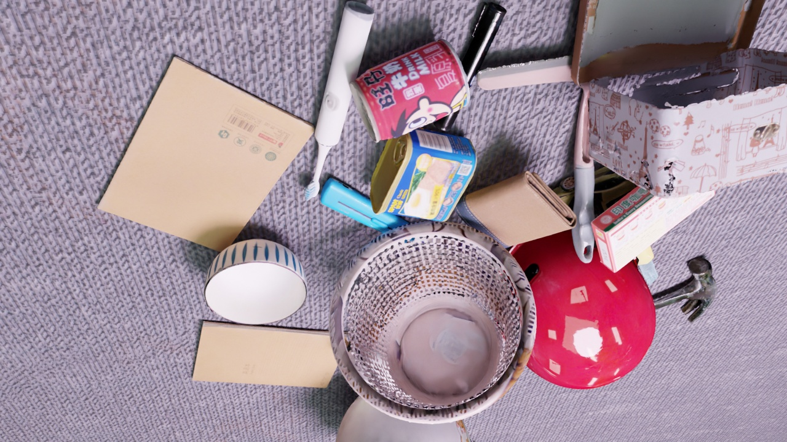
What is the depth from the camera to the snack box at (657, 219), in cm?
63.9
